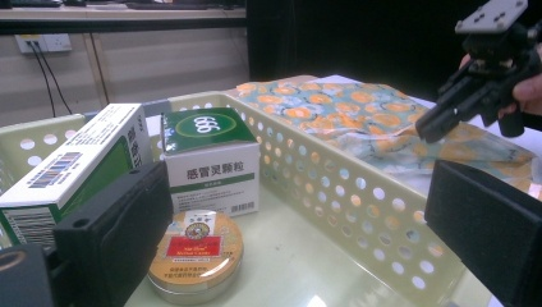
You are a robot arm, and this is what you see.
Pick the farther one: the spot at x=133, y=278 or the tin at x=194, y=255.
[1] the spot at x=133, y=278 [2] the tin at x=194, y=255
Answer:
2
